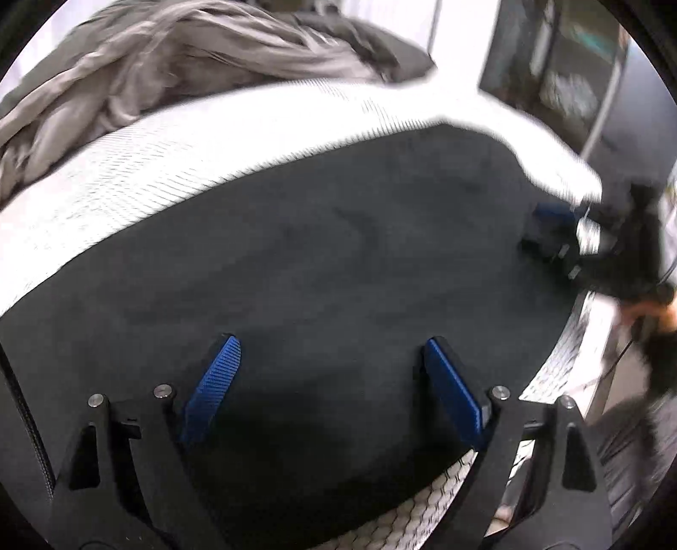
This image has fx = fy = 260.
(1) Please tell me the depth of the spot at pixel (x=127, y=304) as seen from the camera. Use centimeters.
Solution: 13.1 cm.
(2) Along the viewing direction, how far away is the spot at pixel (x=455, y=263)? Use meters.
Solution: 0.169 m.
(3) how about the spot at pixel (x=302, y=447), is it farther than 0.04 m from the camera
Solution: Yes.
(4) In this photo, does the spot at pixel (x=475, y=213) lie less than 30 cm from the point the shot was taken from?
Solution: Yes.
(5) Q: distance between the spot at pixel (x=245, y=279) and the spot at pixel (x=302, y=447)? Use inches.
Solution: 3.9 in.
